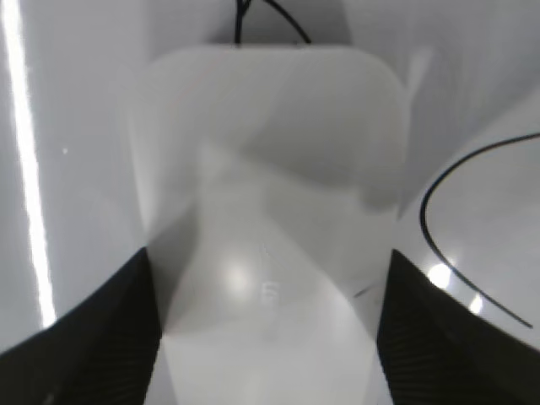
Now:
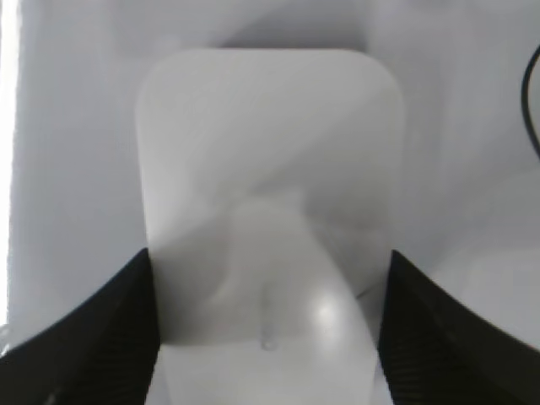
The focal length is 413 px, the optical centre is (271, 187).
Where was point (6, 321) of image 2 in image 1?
out of view
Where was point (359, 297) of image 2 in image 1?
moved
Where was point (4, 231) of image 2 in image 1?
hidden
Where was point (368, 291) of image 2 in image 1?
moved
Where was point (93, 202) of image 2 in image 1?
hidden
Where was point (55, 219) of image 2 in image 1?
hidden
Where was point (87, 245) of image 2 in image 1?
hidden
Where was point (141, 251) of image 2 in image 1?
on the gripper
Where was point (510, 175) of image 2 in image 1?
hidden
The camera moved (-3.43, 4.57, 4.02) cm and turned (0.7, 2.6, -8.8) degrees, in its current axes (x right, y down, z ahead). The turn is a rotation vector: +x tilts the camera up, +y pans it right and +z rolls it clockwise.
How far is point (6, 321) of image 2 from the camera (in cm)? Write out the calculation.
Same point in image 1: out of view, so can't triangulate
Estimated depth ≈ 15.5 cm
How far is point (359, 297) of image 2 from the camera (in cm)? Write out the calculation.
Same point in image 1: it moved, so can't triangulate
Estimated depth ≈ 10.8 cm
